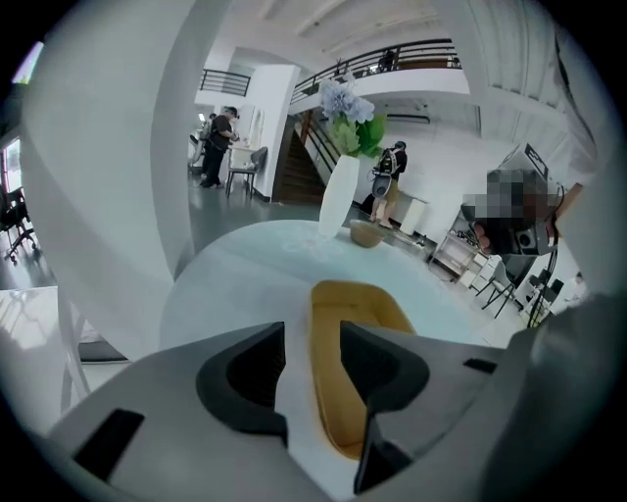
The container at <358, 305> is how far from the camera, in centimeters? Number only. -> 17.0
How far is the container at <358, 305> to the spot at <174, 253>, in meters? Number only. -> 0.288
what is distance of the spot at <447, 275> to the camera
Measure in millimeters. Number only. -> 2067
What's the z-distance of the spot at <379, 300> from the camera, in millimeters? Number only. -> 163
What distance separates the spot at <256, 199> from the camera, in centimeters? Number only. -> 216.4
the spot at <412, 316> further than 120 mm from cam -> yes
